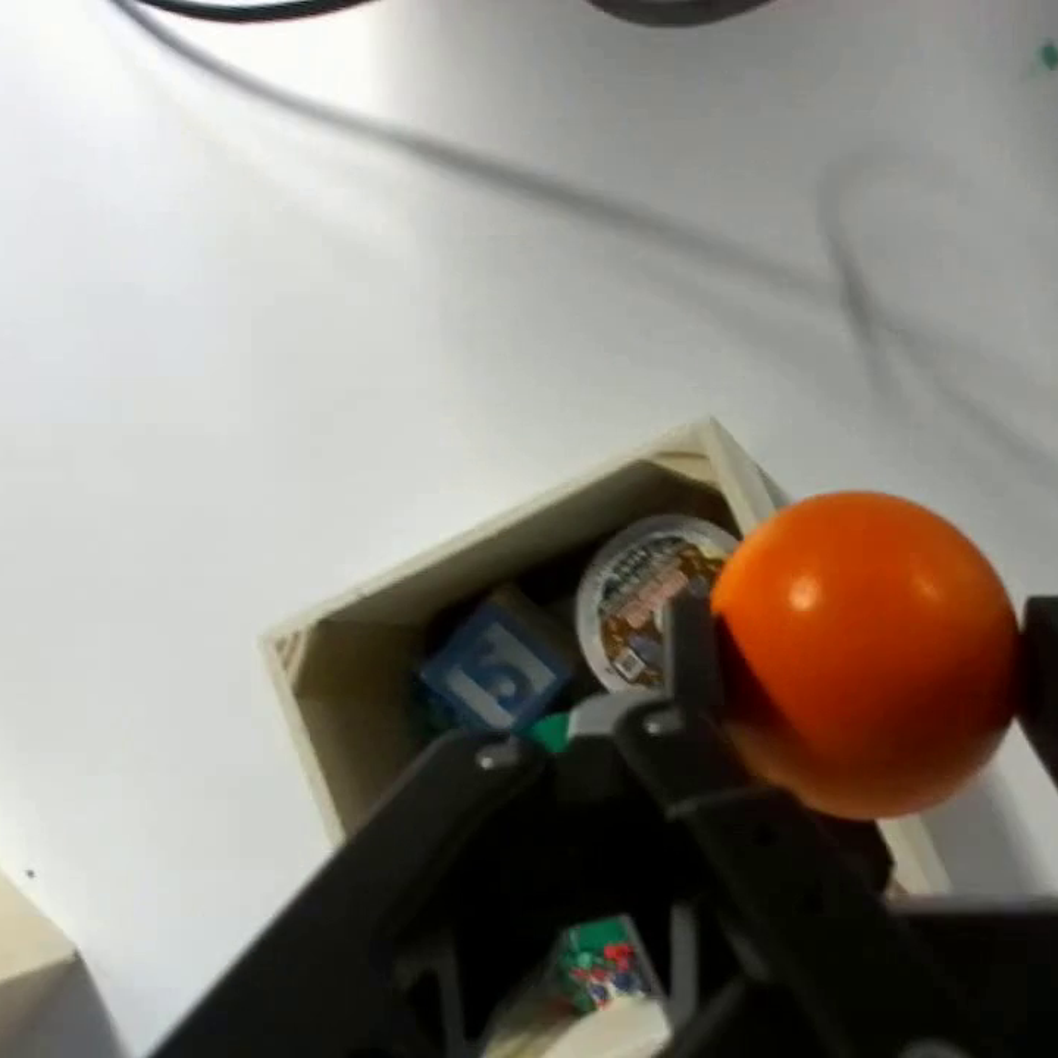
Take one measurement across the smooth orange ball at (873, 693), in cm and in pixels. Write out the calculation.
Physical size: about 4.8 cm
Opposite edges: (848, 493), (890, 818)
Size in pixels = sqrt((890 - 848)^2 + (818 - 493)^2) = 328 px
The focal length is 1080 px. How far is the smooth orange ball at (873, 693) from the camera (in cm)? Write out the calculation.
Depth = focal length * physical size / size in pixels = 1080 * 4.8 / 328 = 15.8 cm
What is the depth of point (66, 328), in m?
0.378
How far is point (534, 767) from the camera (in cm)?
11.6
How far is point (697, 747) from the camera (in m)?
0.121
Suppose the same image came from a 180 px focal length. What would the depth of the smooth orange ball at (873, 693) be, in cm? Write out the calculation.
Depth = focal length * physical size / size in pixels = 180 * 4.8 / 328 = 2.6 cm
